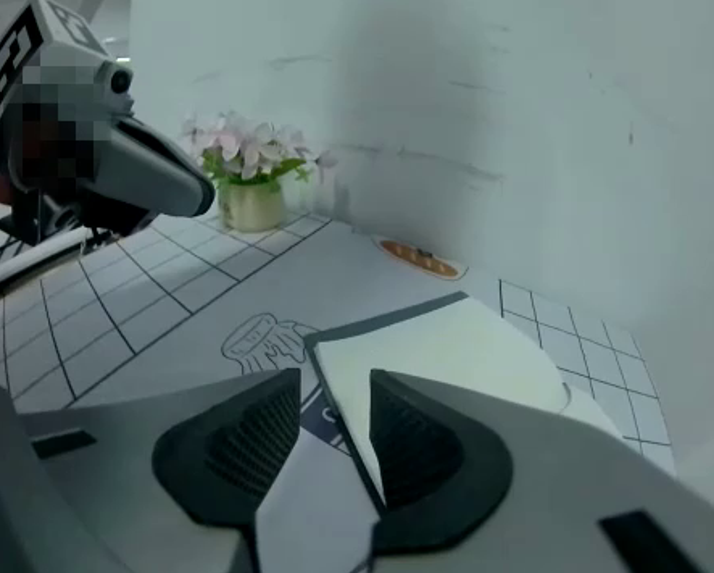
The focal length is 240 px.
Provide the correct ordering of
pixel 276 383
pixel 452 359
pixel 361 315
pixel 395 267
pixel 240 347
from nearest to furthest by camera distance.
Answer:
1. pixel 276 383
2. pixel 240 347
3. pixel 452 359
4. pixel 361 315
5. pixel 395 267

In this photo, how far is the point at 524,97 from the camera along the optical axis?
232mm

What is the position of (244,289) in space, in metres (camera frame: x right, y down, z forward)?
(-0.132, 0.006, 0.268)

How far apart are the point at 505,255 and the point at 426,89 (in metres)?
0.277

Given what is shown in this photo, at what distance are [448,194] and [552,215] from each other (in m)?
0.155

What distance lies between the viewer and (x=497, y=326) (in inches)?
10.97

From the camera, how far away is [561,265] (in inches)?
12.31

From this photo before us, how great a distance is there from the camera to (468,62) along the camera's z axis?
0.775ft

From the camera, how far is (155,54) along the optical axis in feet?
1.455

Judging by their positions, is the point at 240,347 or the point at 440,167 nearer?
the point at 240,347

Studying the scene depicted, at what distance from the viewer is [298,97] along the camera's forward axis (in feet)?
1.201

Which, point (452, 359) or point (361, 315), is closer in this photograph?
point (452, 359)

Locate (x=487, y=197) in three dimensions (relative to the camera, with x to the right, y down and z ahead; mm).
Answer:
(195, -125, 323)

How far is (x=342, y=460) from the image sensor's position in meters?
0.155

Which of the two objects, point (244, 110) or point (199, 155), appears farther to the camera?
point (244, 110)

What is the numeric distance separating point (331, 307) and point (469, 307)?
175mm

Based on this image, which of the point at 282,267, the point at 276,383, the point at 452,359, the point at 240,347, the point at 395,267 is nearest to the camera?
the point at 276,383

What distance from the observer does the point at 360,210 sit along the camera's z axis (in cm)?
42.8

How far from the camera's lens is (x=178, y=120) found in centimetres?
54.8

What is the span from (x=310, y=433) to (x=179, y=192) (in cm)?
17.8

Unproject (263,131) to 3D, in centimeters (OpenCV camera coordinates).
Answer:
(-12.5, -20.7, 27.1)

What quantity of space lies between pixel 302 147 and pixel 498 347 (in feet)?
1.235

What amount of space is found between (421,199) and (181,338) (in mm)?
374
